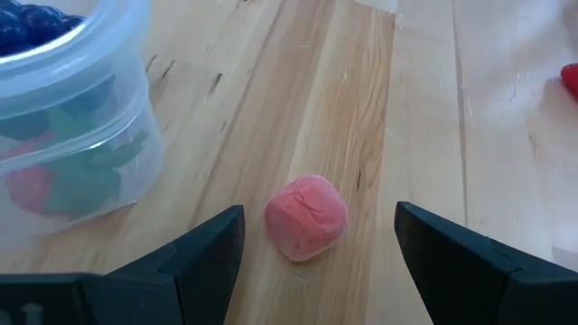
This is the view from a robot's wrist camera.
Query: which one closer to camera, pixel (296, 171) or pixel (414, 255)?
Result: pixel (414, 255)
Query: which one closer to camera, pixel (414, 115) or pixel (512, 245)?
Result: pixel (512, 245)
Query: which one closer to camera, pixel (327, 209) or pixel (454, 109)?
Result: pixel (327, 209)
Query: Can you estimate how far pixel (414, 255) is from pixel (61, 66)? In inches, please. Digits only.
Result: 3.9
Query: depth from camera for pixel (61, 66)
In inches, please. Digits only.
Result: 1.8
